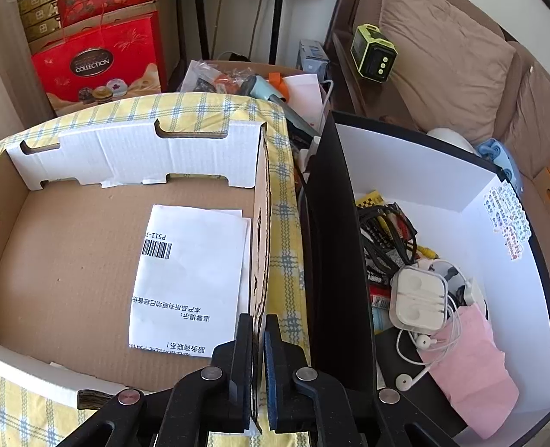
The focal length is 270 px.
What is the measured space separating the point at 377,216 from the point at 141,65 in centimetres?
59.1

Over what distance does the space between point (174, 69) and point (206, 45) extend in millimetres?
129

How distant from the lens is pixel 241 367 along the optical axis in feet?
0.256

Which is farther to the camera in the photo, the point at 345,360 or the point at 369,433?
the point at 345,360

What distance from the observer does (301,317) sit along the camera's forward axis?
169 millimetres

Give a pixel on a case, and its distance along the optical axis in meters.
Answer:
(420, 300), 0.219 meters

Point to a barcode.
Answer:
[156, 249]

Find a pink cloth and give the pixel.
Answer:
(474, 368)

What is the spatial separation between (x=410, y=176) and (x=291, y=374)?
1.027 ft

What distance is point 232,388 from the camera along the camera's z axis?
6.8cm

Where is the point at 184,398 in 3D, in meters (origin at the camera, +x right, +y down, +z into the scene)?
(-0.025, 0.048, 0.059)

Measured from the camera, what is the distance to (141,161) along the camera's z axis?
7.47 inches

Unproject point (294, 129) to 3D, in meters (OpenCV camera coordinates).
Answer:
(0.044, -0.200, 0.543)

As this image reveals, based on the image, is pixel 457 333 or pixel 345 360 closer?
pixel 345 360

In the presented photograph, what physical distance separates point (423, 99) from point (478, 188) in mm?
428

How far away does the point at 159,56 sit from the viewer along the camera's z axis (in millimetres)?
498

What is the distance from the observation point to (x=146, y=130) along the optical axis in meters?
0.168

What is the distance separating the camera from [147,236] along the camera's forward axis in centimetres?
17.4

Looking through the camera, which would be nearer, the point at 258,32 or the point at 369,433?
the point at 369,433

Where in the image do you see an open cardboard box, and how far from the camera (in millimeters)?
(68, 268), 158 millimeters

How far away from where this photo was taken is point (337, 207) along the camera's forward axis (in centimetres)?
21.0
